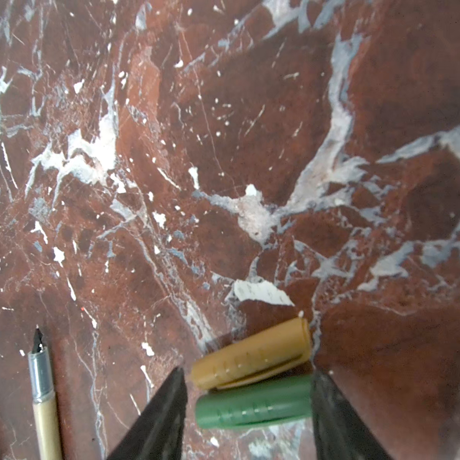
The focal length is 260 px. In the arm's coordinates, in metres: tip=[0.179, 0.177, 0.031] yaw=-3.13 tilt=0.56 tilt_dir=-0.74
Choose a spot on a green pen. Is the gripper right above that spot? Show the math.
Green pen: at (273, 401)
Spot straight below the gripper: (253, 361)
Error right in the image: about 0.008 m
Error up in the image: about -0.014 m
Image right, in the arm's axes = (cos(yaw), sin(yaw)) = (cos(-3.13), sin(-3.13)) = (-1.000, -0.012)
Image up, in the arm's axes = (-sin(yaw), cos(yaw)) = (0.012, -1.000)
Move = error right * image right + error up * image up = 0.008 * (-1.000, -0.012) + (-0.014) * (0.012, -1.000) = (-0.008, 0.014) m
Target = tip + move = (0.179, 0.177) + (-0.008, 0.014) = (0.171, 0.191) m
Distance to move = sqrt((-0.008)^2 + 0.014^2) = 0.016 m
Lined up (within 0.02 m)? 0.016 < 0.02, so yes
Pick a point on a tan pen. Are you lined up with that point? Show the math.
Tan pen: at (40, 368)
Spot straight below the gripper: (253, 361)
Error right in the image: about -0.146 m
Error up in the image: about -0.037 m
Image right, in the arm's axes = (cos(yaw), sin(yaw)) = (cos(-3.13), sin(-3.13)) = (-1.000, -0.012)
Image up, in the arm's axes = (-sin(yaw), cos(yaw)) = (0.012, -1.000)
Move = error right * image right + error up * image up = -0.146 * (-1.000, -0.012) + (-0.037) * (0.012, -1.000) = (0.146, 0.039) m
Target = tip + move = (0.179, 0.177) + (0.146, 0.039) = (0.325, 0.216) m
Distance to move = sqrt(0.146^2 + 0.039^2) = 0.151 m
Lined up (within 0.02 m)? 0.151 >= 0.02, so no
